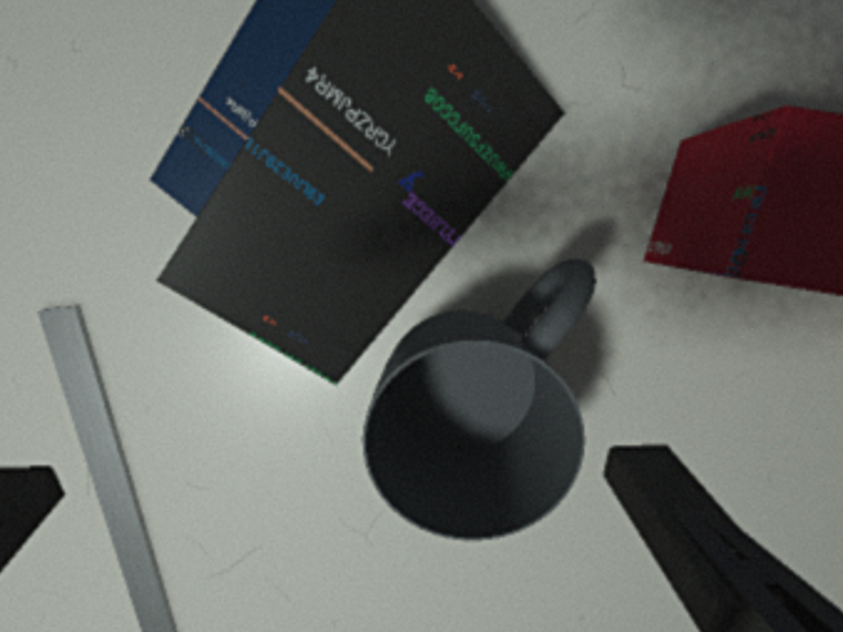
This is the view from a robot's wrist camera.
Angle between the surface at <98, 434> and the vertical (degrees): 89
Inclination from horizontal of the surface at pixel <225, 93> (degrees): 0
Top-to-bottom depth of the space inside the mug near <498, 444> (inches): 2.3
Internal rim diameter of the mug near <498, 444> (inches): 2.7
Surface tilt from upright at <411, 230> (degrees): 70
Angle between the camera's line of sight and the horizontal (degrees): 79
